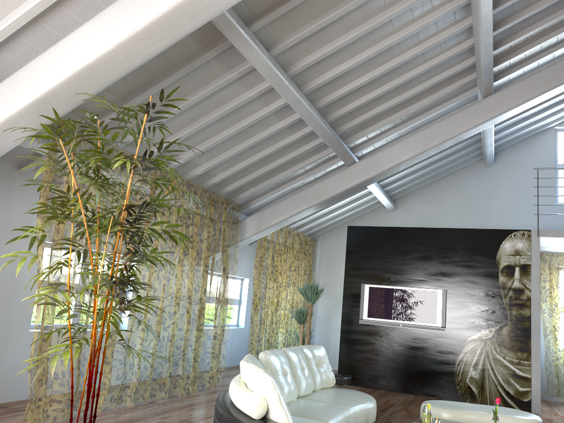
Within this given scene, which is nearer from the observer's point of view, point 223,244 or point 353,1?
point 353,1

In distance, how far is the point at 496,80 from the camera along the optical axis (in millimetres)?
6653

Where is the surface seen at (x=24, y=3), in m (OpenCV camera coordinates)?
(-1.72, -1.40, 3.33)

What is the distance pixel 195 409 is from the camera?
17.2ft

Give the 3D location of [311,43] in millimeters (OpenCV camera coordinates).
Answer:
(279, -1602, 4724)

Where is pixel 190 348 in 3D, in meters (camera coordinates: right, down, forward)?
(-1.89, 2.82, 10.18)

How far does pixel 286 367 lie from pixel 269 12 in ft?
9.69

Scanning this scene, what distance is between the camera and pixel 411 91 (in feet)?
20.3

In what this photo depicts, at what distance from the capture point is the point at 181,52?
425 cm

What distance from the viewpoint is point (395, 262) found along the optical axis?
808 centimetres

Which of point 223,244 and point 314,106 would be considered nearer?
point 314,106

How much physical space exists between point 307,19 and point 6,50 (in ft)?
7.98

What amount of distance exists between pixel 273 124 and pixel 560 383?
36.5 ft

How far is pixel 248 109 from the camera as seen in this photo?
5.39 meters

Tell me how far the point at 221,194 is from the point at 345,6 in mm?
3364

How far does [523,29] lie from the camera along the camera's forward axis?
5.81 m

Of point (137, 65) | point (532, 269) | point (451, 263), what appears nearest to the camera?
point (137, 65)

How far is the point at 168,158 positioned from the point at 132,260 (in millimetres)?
722

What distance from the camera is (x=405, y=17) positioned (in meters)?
4.84

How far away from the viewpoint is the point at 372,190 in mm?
8386

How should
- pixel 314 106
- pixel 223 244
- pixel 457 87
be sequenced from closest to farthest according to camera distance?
pixel 314 106
pixel 457 87
pixel 223 244

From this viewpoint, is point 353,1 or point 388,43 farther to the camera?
point 388,43

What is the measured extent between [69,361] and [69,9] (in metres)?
5.41
